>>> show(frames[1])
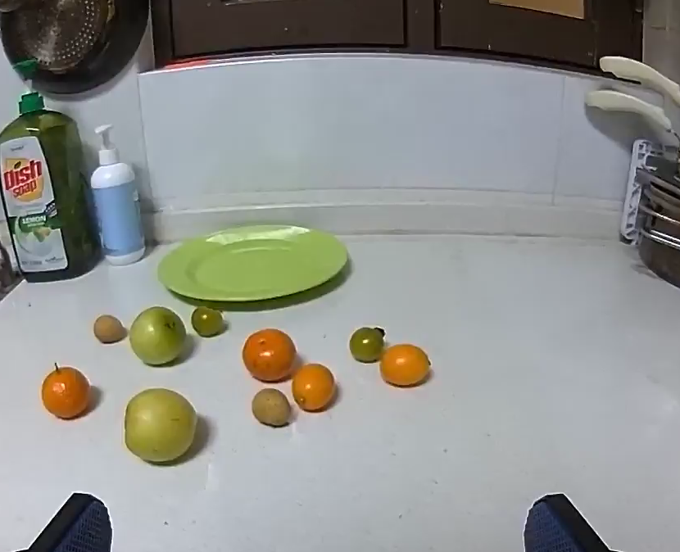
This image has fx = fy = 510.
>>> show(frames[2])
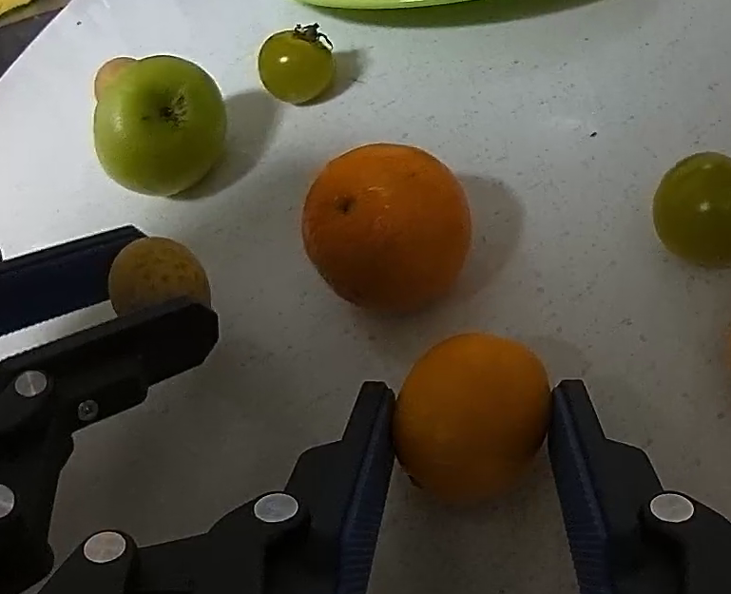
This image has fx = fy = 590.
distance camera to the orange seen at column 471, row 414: 4.2 inches
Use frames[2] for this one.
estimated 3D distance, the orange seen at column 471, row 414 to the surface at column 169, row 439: 3.7 inches
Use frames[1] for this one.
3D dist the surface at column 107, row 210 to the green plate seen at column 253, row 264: 8.1 inches
